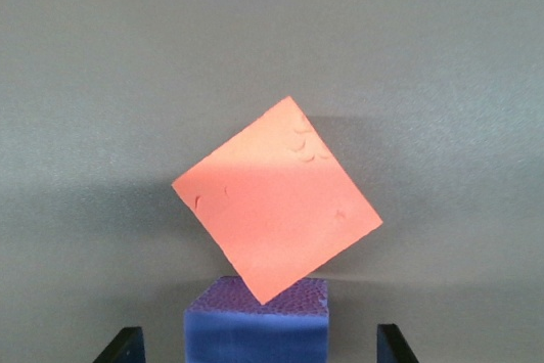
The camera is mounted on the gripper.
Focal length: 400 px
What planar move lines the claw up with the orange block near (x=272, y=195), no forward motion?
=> right: 0.2 inches; up: 2.2 inches
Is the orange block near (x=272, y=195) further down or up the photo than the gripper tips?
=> up
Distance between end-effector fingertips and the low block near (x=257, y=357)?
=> 0.4 inches
